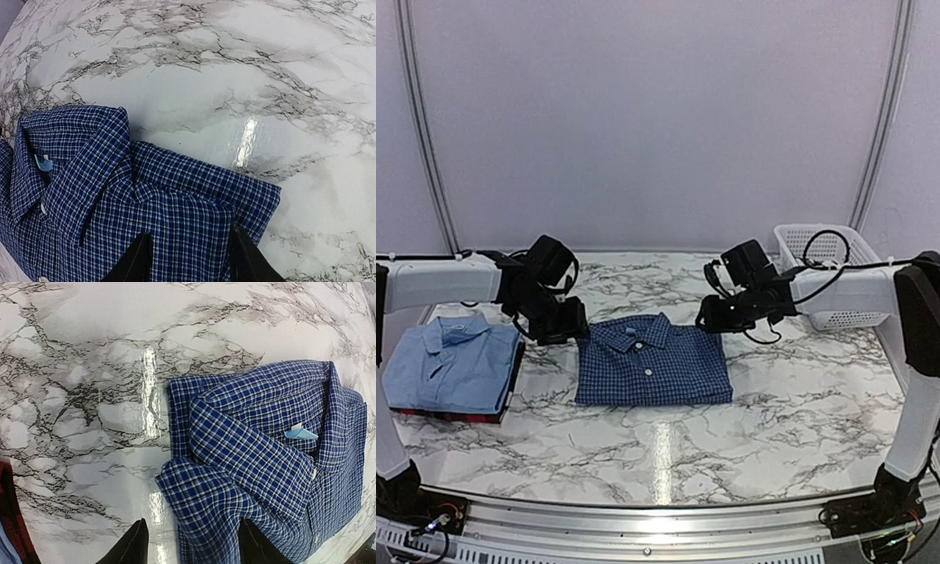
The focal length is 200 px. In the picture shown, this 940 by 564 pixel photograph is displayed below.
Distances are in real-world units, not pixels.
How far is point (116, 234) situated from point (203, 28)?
206mm

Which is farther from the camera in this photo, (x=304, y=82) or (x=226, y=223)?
(x=304, y=82)

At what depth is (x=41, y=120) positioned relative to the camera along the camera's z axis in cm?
17.7

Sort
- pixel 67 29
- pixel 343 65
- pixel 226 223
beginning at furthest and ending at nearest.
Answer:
1. pixel 67 29
2. pixel 343 65
3. pixel 226 223

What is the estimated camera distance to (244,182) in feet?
0.440

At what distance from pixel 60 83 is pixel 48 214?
0.583 ft

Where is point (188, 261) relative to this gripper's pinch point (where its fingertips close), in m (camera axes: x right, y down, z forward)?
(0.002, 0.028, 0.022)

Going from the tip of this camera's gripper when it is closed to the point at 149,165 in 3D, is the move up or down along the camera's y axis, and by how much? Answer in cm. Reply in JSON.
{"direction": "up", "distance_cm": 3.3}

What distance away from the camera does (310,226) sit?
5.09 inches

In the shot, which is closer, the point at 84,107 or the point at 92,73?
the point at 84,107

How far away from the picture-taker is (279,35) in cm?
16.5

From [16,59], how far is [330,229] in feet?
1.868

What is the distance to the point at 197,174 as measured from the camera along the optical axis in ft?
0.460

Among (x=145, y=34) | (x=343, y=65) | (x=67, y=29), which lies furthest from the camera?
(x=67, y=29)

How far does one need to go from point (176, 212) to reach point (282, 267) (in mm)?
102

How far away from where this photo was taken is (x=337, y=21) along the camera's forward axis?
150mm

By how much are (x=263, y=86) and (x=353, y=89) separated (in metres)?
0.091

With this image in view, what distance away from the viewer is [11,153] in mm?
190

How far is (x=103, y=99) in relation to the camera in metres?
0.204

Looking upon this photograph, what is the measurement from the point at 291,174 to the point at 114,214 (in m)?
0.138

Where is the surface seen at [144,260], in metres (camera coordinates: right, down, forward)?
(-0.018, 0.057, 0.082)

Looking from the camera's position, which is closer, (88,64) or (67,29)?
(88,64)

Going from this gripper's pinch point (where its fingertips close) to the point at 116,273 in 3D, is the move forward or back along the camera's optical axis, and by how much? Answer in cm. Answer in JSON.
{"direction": "back", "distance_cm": 3.4}

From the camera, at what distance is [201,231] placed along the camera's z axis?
0.121 meters

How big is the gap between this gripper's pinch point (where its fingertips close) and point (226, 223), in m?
0.038

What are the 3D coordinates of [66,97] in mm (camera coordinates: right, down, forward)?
(-148, -54, 224)

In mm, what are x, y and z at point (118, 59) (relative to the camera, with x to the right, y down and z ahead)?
(-74, -92, 211)
